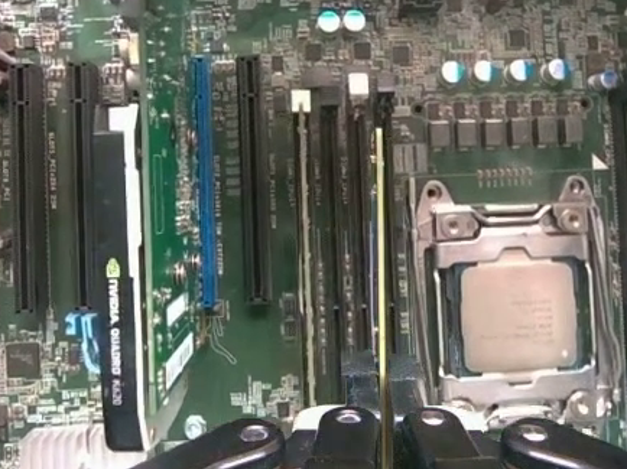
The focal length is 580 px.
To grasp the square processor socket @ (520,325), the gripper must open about 4 cm.
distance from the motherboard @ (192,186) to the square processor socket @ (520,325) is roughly 13 cm
